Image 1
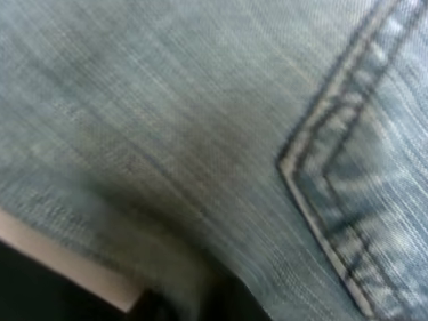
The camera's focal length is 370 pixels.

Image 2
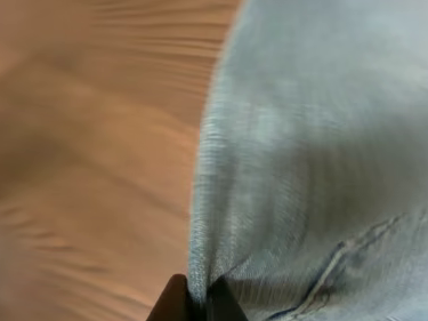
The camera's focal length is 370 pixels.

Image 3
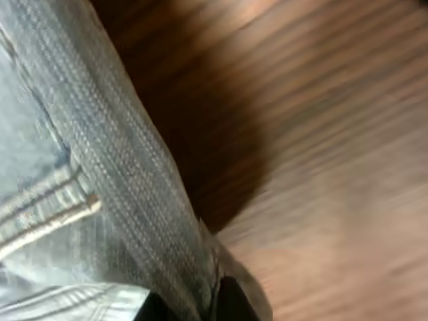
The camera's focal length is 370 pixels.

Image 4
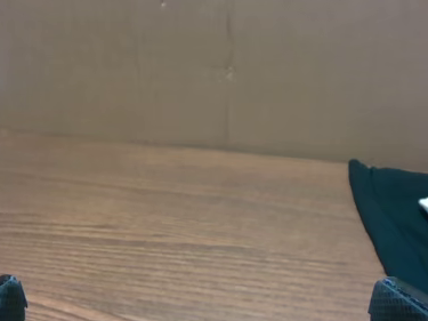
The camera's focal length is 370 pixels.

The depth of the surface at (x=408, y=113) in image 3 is 5.9 inches.
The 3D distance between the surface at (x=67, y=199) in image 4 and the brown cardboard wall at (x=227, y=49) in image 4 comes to 12.8 inches.
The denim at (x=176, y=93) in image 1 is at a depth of 4.8 inches.
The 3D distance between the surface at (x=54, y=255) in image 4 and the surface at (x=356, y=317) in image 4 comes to 11.9 inches.
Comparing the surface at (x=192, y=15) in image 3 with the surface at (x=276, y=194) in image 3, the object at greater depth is the surface at (x=276, y=194) in image 3.
